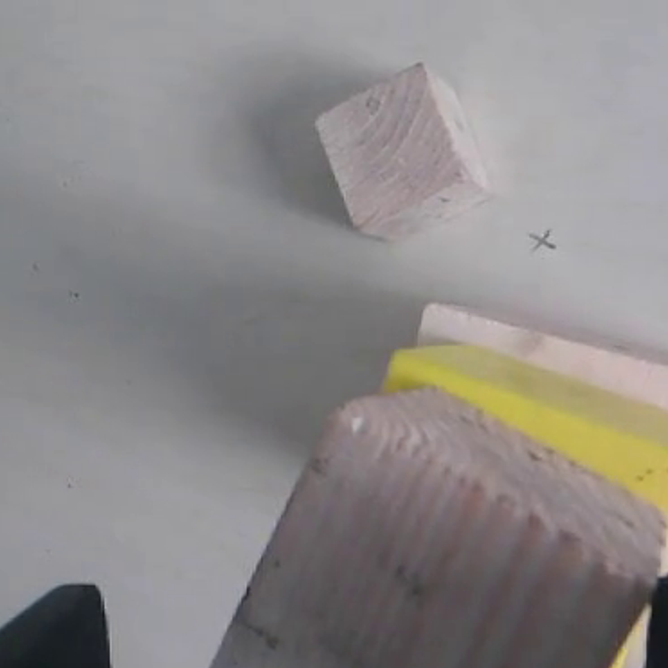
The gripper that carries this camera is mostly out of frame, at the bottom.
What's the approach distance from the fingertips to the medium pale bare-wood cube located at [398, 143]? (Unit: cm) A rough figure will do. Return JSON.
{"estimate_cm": 18}
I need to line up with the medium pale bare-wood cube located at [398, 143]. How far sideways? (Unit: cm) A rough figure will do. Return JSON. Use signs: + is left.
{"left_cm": -1}
